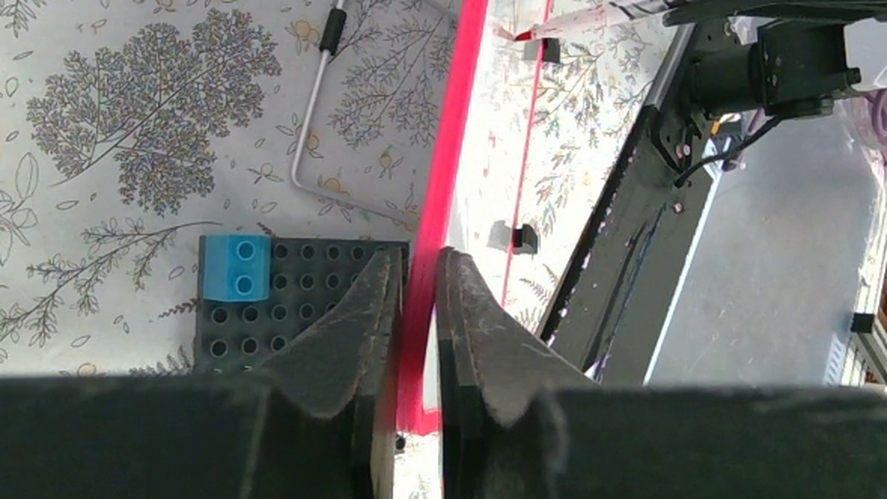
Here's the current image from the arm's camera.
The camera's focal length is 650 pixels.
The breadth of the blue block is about 3.5 cm.
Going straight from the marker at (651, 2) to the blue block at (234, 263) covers 22.0 cm.
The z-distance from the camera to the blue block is 31.4 cm.
